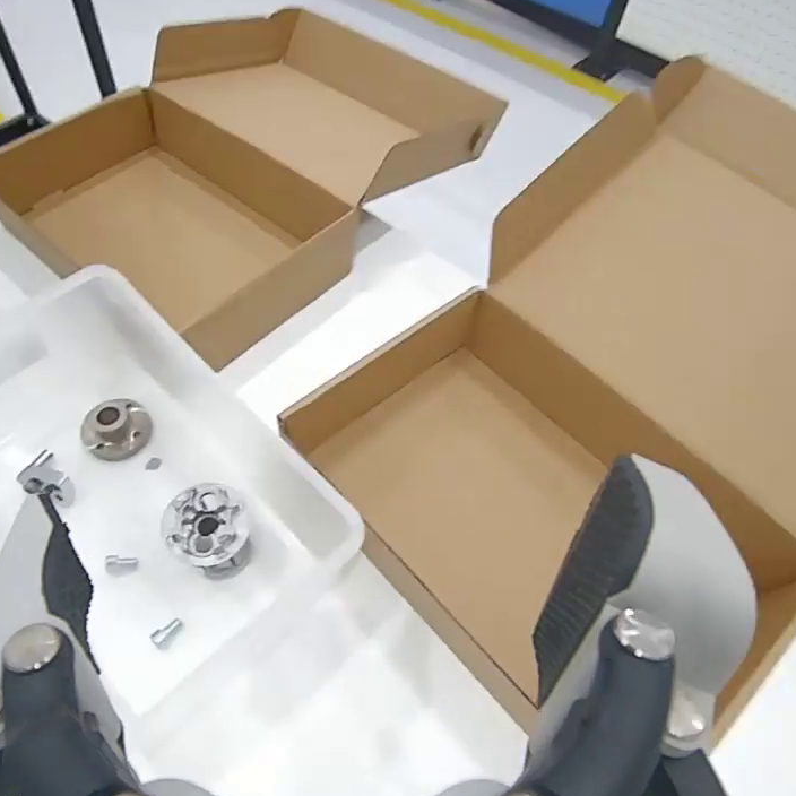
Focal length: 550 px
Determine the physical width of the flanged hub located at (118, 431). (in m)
My estimate is 0.051 m.

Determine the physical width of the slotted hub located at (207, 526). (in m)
My estimate is 0.054 m.

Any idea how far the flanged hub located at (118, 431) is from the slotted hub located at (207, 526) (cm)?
12.1 cm

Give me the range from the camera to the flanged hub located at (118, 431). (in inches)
The flanged hub located at (118, 431) sits about 16.6 in away.

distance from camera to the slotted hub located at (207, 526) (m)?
Estimated at 0.363 m.

